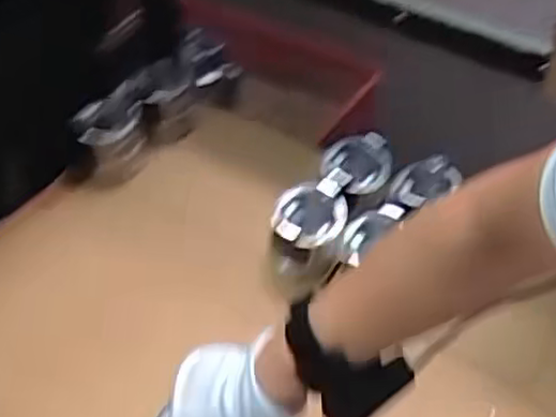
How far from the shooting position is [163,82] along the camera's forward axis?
3.514ft

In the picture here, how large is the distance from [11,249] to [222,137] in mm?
298

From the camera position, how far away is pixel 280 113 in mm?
1675

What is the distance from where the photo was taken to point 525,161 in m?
0.409

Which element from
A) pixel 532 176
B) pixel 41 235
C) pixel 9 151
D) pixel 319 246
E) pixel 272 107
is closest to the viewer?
pixel 532 176

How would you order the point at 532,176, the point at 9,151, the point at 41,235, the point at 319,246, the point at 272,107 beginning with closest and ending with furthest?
1. the point at 532,176
2. the point at 319,246
3. the point at 41,235
4. the point at 9,151
5. the point at 272,107

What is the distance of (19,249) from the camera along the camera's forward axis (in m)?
0.915

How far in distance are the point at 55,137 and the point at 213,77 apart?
0.523m

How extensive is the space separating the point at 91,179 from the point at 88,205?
0.034 metres

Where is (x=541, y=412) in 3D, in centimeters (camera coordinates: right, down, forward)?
(28.3, 21.8, 75.0)

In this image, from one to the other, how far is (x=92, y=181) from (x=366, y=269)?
57.1 cm

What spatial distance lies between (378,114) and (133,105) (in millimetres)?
683

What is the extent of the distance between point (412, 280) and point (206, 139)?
59.2 centimetres

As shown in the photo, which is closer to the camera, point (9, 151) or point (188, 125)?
point (188, 125)

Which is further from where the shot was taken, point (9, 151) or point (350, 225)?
point (9, 151)

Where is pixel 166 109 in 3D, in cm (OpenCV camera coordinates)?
(-14.7, -13.3, 96.6)

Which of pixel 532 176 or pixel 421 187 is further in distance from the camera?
pixel 421 187

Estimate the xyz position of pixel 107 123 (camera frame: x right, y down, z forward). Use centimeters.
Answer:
(-21.5, -11.0, 93.0)

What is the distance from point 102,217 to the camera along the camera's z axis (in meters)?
0.947

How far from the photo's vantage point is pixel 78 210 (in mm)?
934

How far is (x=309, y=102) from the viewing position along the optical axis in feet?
5.394

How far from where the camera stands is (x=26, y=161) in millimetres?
1155

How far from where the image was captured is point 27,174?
1.174 m
